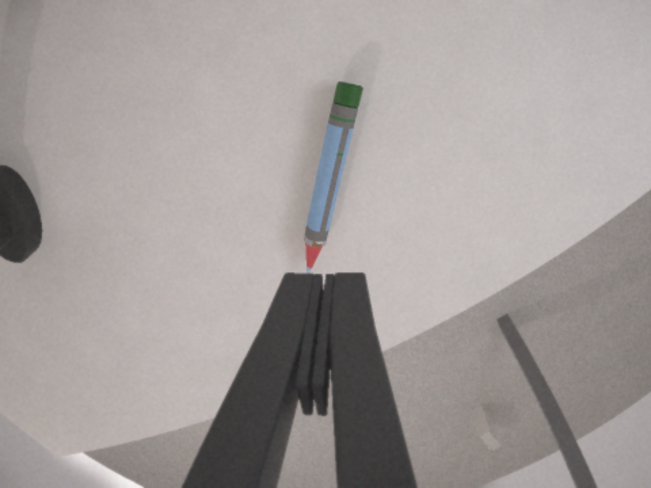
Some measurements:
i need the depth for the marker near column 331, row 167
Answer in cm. 18.4 cm
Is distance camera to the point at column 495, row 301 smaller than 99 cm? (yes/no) no
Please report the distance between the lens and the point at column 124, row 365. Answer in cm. 30.4 cm
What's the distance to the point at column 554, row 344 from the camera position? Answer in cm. 162.2 cm
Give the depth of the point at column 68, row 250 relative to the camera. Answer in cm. 23.1 cm
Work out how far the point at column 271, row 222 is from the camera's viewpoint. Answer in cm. 21.8 cm
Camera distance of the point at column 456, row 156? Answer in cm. 19.3 cm
